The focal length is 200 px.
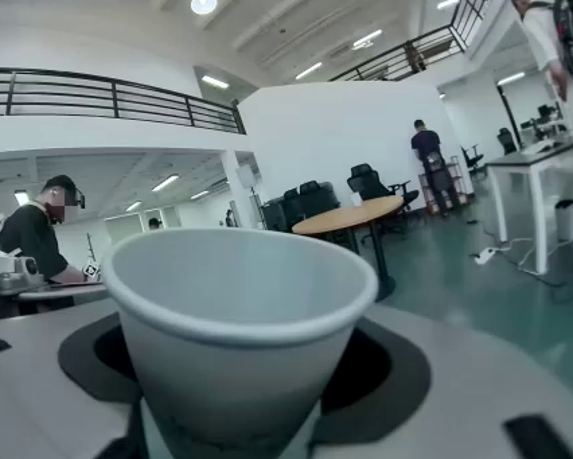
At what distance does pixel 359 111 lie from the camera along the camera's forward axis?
3276 mm

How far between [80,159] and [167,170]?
208.6cm

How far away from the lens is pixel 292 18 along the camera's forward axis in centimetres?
411.2

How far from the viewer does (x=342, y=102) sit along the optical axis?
3342mm

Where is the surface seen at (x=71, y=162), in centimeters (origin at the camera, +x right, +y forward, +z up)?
(-329.3, 193.3, 95.1)

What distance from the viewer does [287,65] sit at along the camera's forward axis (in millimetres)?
6376

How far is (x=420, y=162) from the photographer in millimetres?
3134

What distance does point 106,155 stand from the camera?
226.8 centimetres

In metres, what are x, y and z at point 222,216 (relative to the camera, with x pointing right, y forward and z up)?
(-2.397, 7.410, 0.479)

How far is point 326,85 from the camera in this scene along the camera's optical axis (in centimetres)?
336.0

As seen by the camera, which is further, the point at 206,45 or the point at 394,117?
the point at 206,45

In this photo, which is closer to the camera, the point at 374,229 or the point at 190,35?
the point at 374,229

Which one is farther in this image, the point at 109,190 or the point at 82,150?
the point at 109,190

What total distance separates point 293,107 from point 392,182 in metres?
2.36

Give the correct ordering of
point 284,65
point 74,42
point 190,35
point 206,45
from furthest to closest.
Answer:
point 284,65 → point 206,45 → point 190,35 → point 74,42

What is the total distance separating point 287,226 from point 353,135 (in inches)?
79.74

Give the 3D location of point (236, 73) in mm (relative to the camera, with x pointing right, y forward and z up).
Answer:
(-1284, 4747, 4550)

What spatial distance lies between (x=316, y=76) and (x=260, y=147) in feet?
18.03

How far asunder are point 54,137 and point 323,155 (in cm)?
416.6

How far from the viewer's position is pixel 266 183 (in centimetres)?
443.6

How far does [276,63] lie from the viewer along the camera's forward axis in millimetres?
6107

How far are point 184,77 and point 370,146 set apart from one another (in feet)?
13.35

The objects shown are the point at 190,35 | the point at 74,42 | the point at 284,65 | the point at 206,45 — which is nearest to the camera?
the point at 74,42
